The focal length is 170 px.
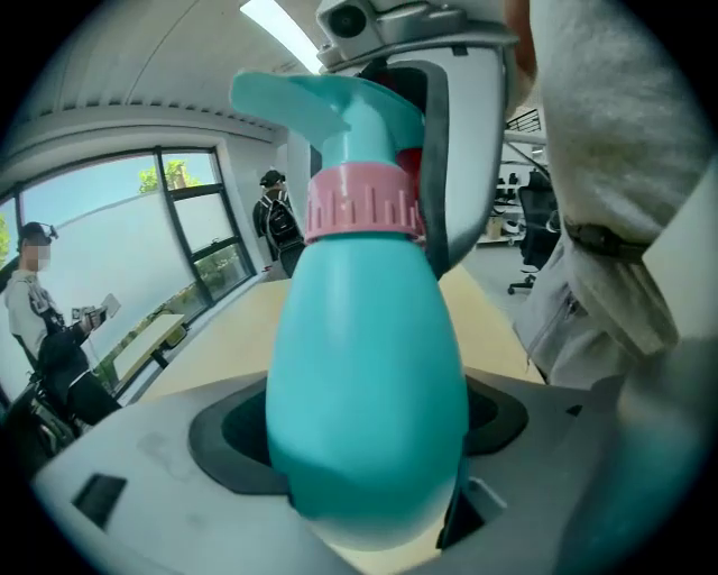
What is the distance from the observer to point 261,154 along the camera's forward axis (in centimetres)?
235.1

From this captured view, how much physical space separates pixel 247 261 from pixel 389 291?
10.362 feet

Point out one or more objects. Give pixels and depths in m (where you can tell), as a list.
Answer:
- bottle [365, 381]
- pink collar [362, 210]: 0.107 m

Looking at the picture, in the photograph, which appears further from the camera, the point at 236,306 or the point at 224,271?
the point at 224,271

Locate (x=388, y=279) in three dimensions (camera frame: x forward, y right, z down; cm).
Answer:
(9.3, 1.5, -0.4)

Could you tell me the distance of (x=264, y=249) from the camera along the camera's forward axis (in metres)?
2.544

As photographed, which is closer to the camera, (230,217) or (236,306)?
(236,306)

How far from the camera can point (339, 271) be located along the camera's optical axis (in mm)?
95

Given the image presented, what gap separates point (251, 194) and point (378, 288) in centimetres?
318.0

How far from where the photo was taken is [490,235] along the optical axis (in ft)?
7.673

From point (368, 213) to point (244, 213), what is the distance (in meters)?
2.959

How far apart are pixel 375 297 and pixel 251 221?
9.851 feet

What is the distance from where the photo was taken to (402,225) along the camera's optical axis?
111 mm

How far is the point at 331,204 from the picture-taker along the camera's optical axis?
0.321 ft

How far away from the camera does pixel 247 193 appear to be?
2167 millimetres

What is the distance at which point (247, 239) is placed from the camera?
2402mm

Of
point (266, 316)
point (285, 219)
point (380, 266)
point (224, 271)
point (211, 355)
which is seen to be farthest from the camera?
point (224, 271)

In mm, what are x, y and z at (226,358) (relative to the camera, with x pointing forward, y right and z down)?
(399, -401, 212)
